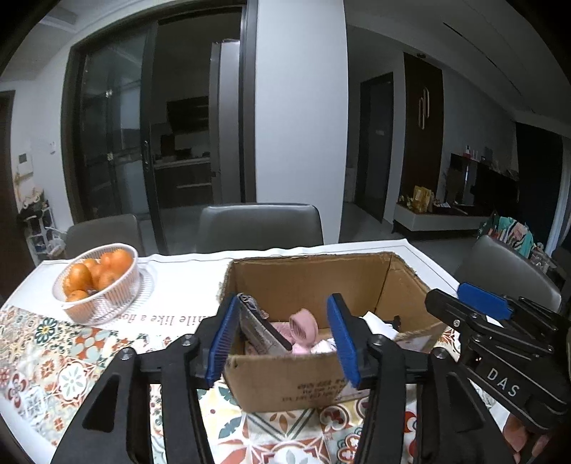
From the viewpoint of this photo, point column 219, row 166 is 144.4 cm away.
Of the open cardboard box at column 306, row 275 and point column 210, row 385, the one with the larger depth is the open cardboard box at column 306, row 275.
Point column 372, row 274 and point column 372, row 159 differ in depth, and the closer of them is point column 372, row 274.
